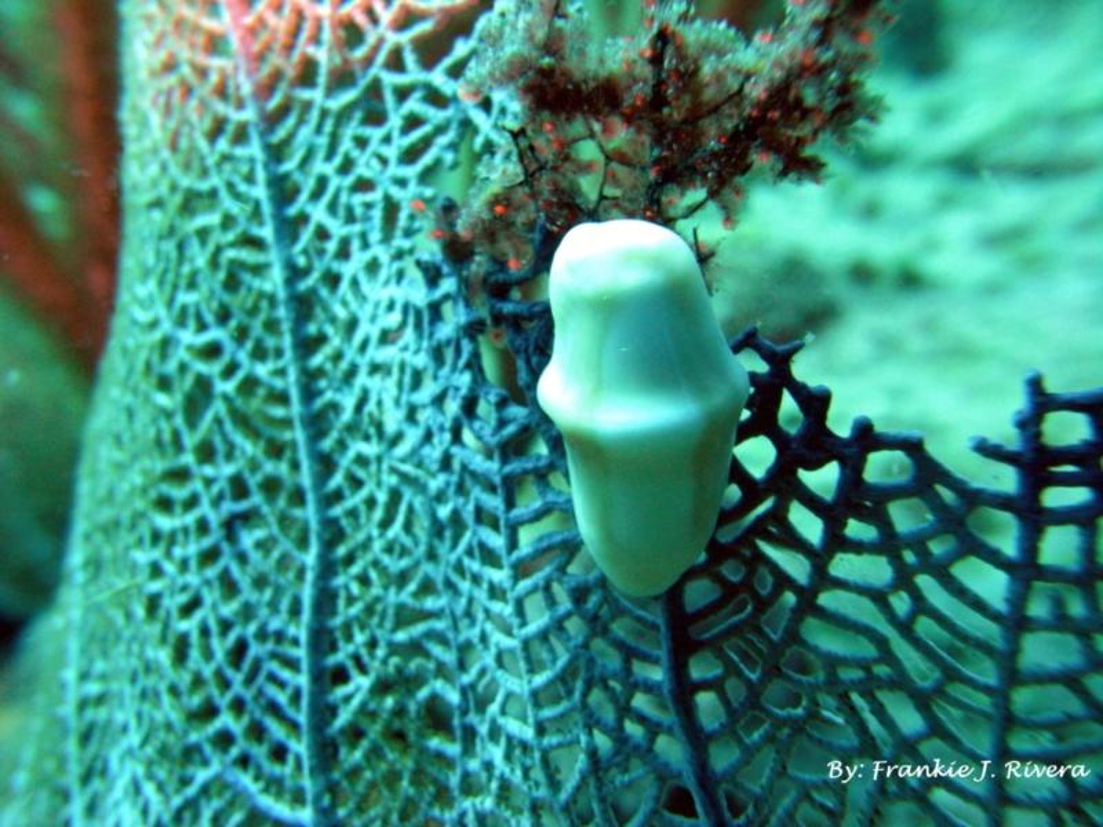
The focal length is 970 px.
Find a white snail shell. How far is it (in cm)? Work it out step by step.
Position in the image: (639, 400)
Endpoints: (622, 221), (658, 593)
Apparent size = √((658 - 622)² + (593 - 221)²) = 374 px
Actual size ≈ 2.5 cm
Distance from the camera = focal length · actual size / apparent size = 970 · 2.5 / 374 = 6.5 cm
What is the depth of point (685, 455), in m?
0.065
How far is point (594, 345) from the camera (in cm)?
6.5
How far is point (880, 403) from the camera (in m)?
0.089
